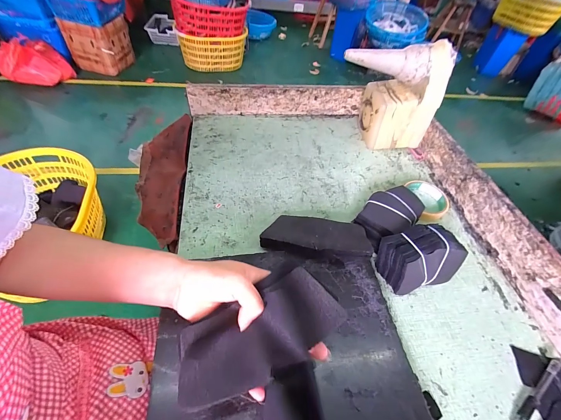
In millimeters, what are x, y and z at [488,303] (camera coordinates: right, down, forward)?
(322, 145, 407)

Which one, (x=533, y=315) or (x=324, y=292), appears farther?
(x=533, y=315)

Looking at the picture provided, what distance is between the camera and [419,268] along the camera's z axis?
36.9cm

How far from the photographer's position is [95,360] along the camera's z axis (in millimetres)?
342

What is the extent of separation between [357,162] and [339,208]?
0.501 ft

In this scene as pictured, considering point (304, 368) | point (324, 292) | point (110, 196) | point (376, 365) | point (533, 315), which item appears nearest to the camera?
point (304, 368)

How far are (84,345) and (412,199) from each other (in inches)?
21.50

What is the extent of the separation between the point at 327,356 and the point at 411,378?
0.14 meters

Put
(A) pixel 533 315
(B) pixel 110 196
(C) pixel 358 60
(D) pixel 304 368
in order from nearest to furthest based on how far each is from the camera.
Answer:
1. (D) pixel 304 368
2. (A) pixel 533 315
3. (C) pixel 358 60
4. (B) pixel 110 196

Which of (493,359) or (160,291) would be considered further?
(493,359)

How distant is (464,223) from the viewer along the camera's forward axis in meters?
0.51

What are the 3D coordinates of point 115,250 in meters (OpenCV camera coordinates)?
(-0.182, 0.045, 0.290)

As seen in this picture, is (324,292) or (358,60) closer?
(324,292)

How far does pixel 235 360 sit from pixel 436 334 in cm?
29.3

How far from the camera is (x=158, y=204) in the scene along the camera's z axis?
475 mm

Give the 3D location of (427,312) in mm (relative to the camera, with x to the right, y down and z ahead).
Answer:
(217, 152, 388)

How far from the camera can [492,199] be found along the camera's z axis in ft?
1.51

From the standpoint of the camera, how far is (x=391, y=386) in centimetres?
30.2

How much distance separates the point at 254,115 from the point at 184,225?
0.37 metres

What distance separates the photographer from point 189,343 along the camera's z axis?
0.24m

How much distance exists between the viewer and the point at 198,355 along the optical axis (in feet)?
0.78

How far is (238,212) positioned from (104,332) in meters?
0.26

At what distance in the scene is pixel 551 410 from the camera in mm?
321
